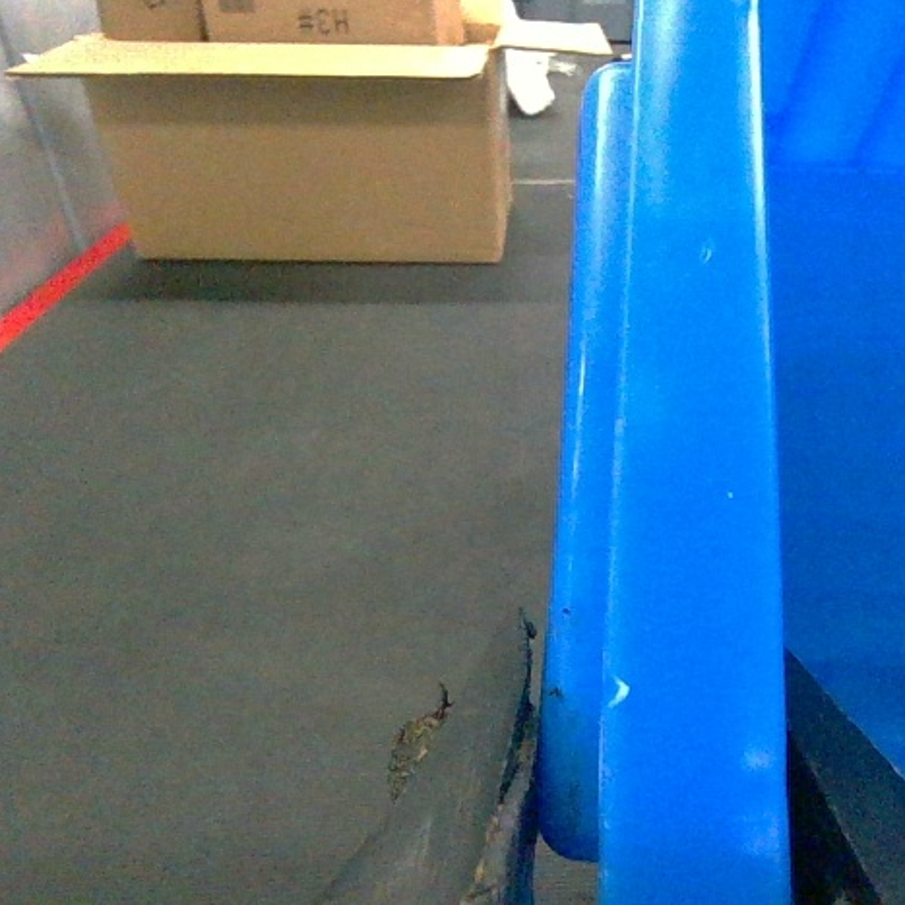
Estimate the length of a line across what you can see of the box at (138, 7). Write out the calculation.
True size ≈ 11.5 cm
Endpoints: (99, 7), (200, 7)
Apparent size = 200 - 99 = 101 px
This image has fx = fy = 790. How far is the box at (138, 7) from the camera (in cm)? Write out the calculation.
Depth = focal length × true size / apparent size = 790 × 11.5 / 101 = 90.0 cm
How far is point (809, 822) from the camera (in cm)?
7.7
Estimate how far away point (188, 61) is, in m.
0.79
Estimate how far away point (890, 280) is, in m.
0.27
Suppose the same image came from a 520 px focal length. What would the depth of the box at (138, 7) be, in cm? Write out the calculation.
Depth = focal length × true size / apparent size = 520 × 11.5 / 101 = 59.2 cm
